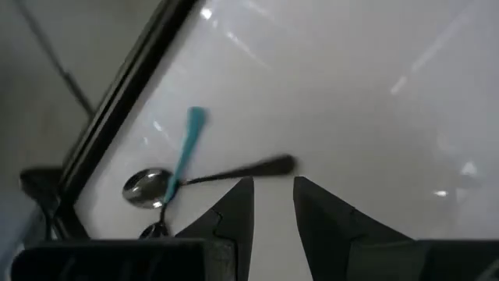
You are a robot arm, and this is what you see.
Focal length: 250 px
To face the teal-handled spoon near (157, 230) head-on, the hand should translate 4.1 inches to the left and 4.3 inches down.
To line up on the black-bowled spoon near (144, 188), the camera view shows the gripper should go down.
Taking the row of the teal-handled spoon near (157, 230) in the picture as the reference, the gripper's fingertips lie above it.
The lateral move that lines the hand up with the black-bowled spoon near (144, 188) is 4.7 inches to the left.
